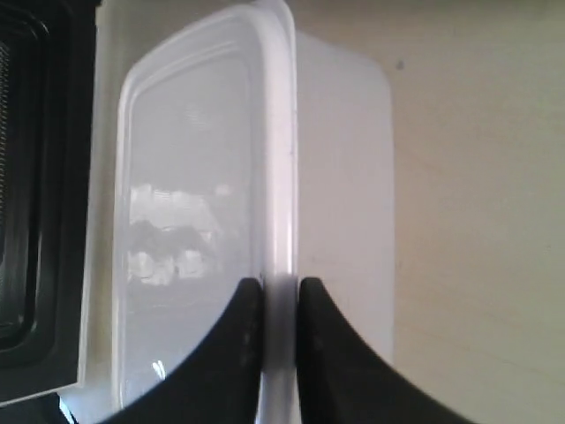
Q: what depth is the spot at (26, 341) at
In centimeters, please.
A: 37 cm
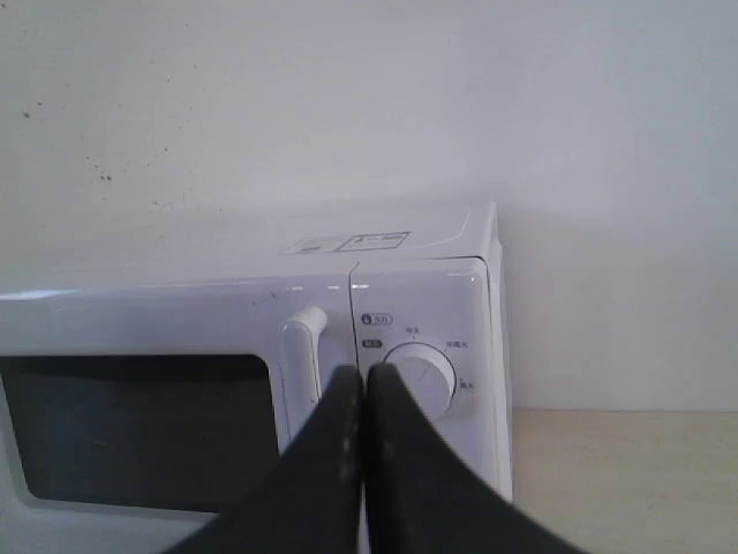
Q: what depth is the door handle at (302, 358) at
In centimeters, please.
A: 33 cm
